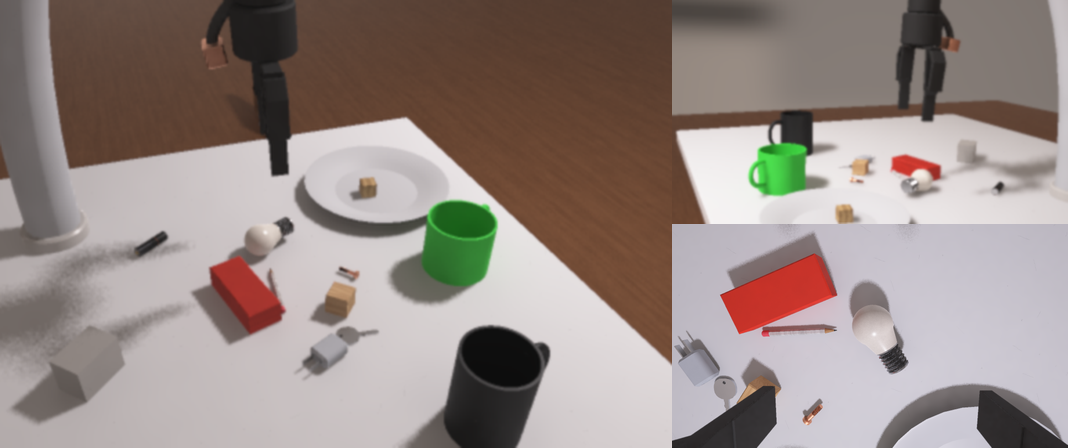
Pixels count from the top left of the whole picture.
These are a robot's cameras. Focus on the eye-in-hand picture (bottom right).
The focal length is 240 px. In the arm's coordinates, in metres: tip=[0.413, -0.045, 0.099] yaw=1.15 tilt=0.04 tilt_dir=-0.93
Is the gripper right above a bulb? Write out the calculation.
Bulb: at (879, 336)
Spot straight below the gripper: (878, 352)
Gap right in the picture ~ 0.001 m
Gap up in the picture ~ 0.018 m
Picture right, in the arm's axes = (cos(yaw), sin(yaw)) = (cos(1.15), sin(1.15)) = (0.408, 0.913)
Picture up, in the arm's axes = (-sin(yaw), cos(yaw)) = (-0.913, 0.408)
Move = gap right * picture right + gap up * picture up = 0.001 * (0.408, 0.913) + 0.018 * (-0.913, 0.408) = (-0.016, 0.008) m
New position = tip + move = (0.413, -0.045) + (-0.016, 0.008) = (0.397, -0.037) m
Length of the move = sqrt((-0.016)**2 + 0.008**2) = 0.018 m
Lined up (within 0.02 m)? 0.018 < 0.02, so yes
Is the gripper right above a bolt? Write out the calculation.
Bolt: at (809, 417)
Spot straight below the gripper: (878, 352)
Gap right in the picture ~ -0.082 m
Gap up in the picture ~ -0.088 m
Picture right, in the arm's axes = (cos(yaw), sin(yaw)) = (cos(1.15), sin(1.15)) = (0.408, 0.913)
Picture up, in the arm's axes = (-sin(yaw), cos(yaw)) = (-0.913, 0.408)
Move = gap right * picture right + gap up * picture up = -0.082 * (0.408, 0.913) + (-0.088) * (-0.913, 0.408) = (0.047, -0.111) m
New position = tip + move = (0.413, -0.045) + (0.047, -0.111) = (0.460, -0.156) m
Length of the move = sqrt(0.047**2 + (-0.111)**2) = 0.121 m
Lined up (within 0.02 m)? 0.121 >= 0.02, so no
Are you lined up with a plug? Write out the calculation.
Plug: at (697, 365)
Spot straight below the gripper: (878, 352)
Gap right in the picture ~ -0.206 m
Gap up in the picture ~ -0.023 m
Picture right, in the arm's axes = (cos(yaw), sin(yaw)) = (cos(1.15), sin(1.15)) = (0.408, 0.913)
Picture up, in the arm's axes = (-sin(yaw), cos(yaw)) = (-0.913, 0.408)
Move = gap right * picture right + gap up * picture up = -0.206 * (0.408, 0.913) + (-0.023) * (-0.913, 0.408) = (-0.063, -0.197) m
New position = tip + move = (0.413, -0.045) + (-0.063, -0.197) = (0.350, -0.242) m
Length of the move = sqrt((-0.063)**2 + (-0.197)**2) = 0.207 m
Lined up (within 0.02 m)? 0.207 >= 0.02, so no
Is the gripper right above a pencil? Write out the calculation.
Pencil: at (797, 332)
Spot straight below the gripper: (878, 352)
Gap right in the picture ~ -0.093 m
Gap up in the picture ~ 0.015 m
Picture right, in the arm's axes = (cos(yaw), sin(yaw)) = (cos(1.15), sin(1.15)) = (0.408, 0.913)
Picture up, in the arm's axes = (-sin(yaw), cos(yaw)) = (-0.913, 0.408)
Move = gap right * picture right + gap up * picture up = -0.093 * (0.408, 0.913) + 0.015 * (-0.913, 0.408) = (-0.052, -0.079) m
New position = tip + move = (0.413, -0.045) + (-0.052, -0.079) = (0.361, -0.124) m
Length of the move = sqrt((-0.052)**2 + (-0.079)**2) = 0.095 m
Lined up (within 0.02 m)? 0.095 >= 0.02, so no
